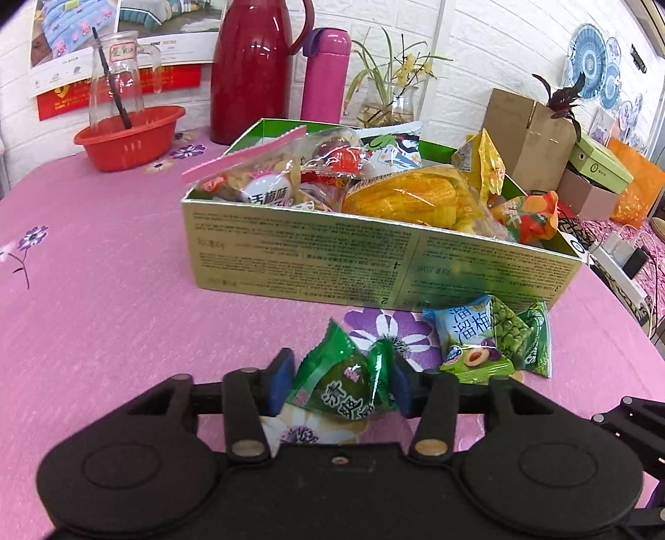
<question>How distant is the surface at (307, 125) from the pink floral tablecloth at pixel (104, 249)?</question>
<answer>24.8 cm</answer>
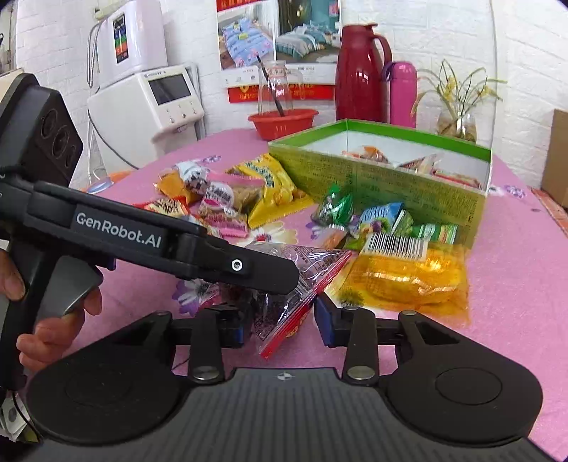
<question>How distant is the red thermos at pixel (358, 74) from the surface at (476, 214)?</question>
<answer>48.6 cm</answer>
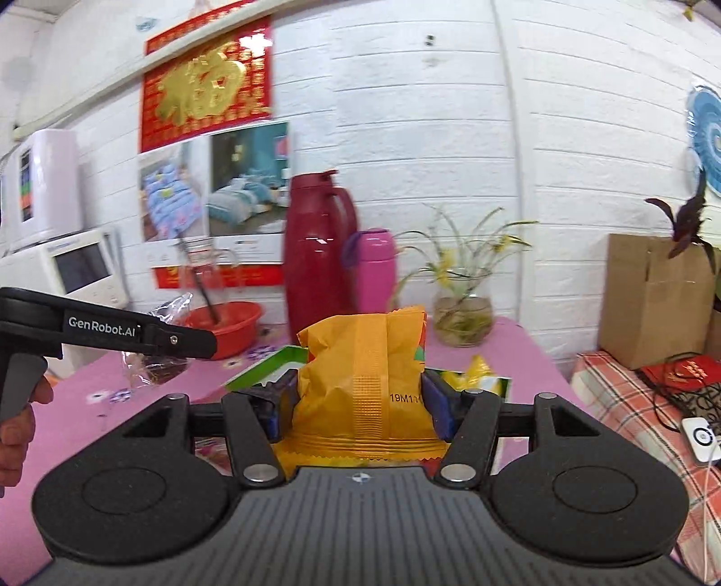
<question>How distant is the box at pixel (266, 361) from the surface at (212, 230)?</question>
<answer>39.0 cm</answer>
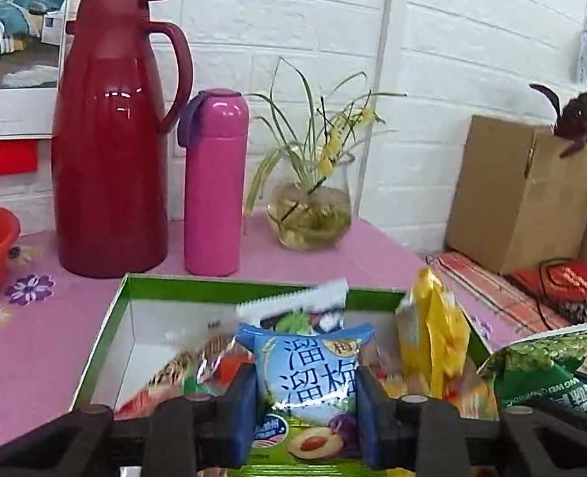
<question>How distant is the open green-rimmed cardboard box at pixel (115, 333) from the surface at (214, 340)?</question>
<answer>9.0 cm</answer>
